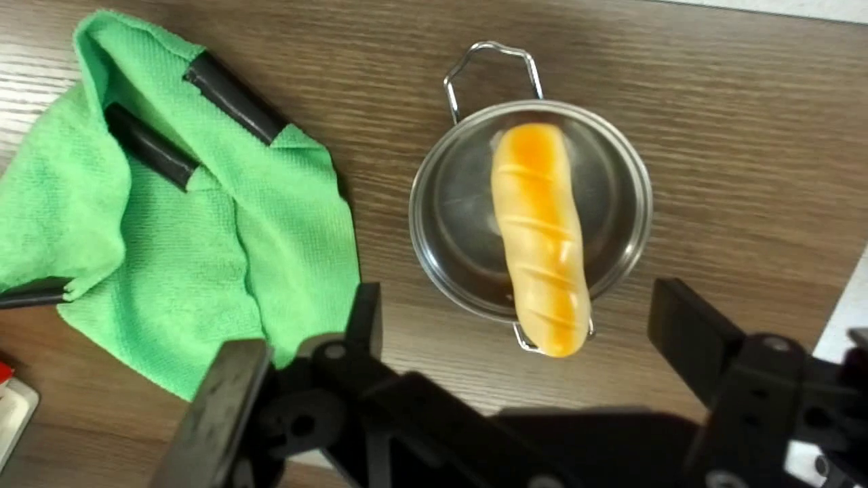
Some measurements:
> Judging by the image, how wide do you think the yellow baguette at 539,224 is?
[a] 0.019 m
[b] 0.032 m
b
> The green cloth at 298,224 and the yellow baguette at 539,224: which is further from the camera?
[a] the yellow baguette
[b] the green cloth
b
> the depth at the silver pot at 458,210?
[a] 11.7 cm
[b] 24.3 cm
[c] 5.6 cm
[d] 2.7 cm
b
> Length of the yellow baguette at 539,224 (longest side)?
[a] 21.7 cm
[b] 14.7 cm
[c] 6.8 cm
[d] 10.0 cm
d
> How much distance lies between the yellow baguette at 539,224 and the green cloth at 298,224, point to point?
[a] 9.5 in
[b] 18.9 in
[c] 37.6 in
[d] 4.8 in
d
